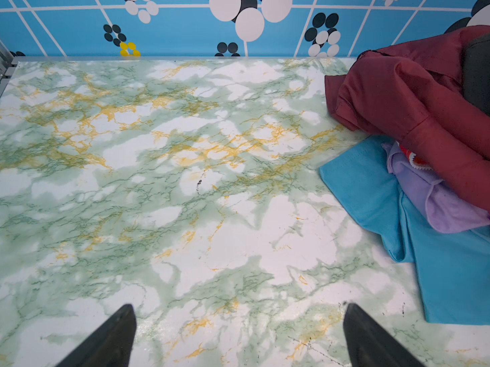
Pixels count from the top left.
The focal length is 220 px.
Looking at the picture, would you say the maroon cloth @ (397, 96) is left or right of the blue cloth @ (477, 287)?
left
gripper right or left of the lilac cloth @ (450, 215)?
left
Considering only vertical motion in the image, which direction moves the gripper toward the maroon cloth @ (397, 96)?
up
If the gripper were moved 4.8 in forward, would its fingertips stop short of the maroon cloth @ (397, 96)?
yes
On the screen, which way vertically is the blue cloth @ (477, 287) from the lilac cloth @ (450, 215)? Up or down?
down
